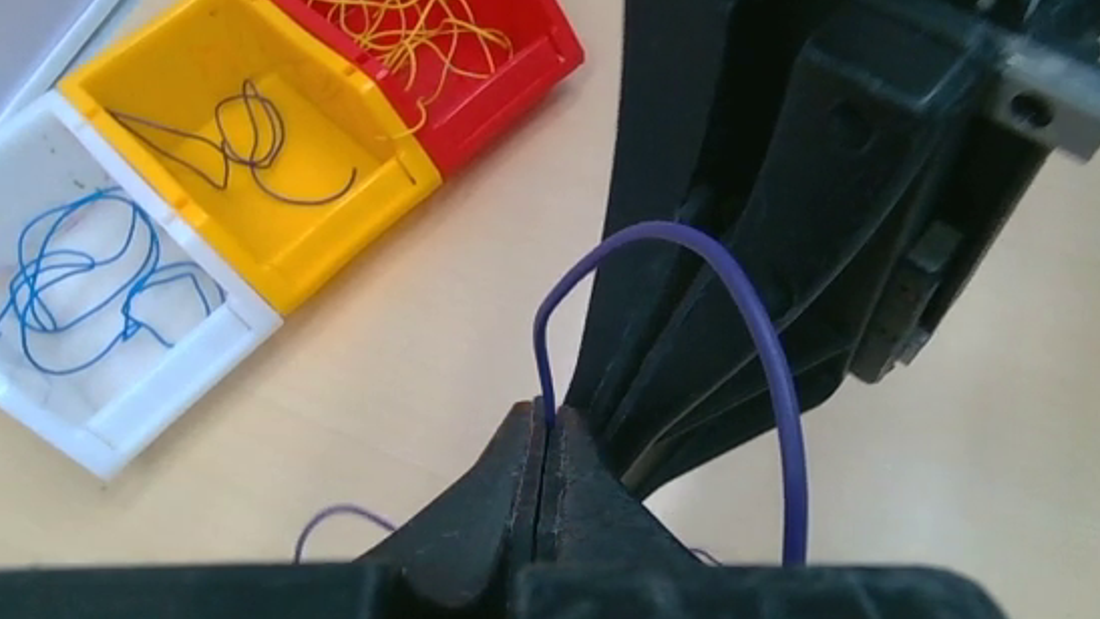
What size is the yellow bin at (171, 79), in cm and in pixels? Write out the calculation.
Actual size ≈ 18.1 cm
Opposite edges: (155, 23), (367, 244)
Apparent size = √((367 − 155)² + (244 − 23)²) = 306 px
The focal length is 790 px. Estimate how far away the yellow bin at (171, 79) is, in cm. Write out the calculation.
Distance from the camera = focal length × actual size ÷ apparent size = 790 × 18.1 ÷ 306 = 46.7 cm
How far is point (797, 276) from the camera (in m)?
0.127
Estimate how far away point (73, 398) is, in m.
0.428
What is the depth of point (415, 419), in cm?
43.2
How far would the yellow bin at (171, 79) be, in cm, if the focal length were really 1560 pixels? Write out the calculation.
Distance from the camera = focal length × actual size ÷ apparent size = 1560 × 18.1 ÷ 306 = 92.3 cm
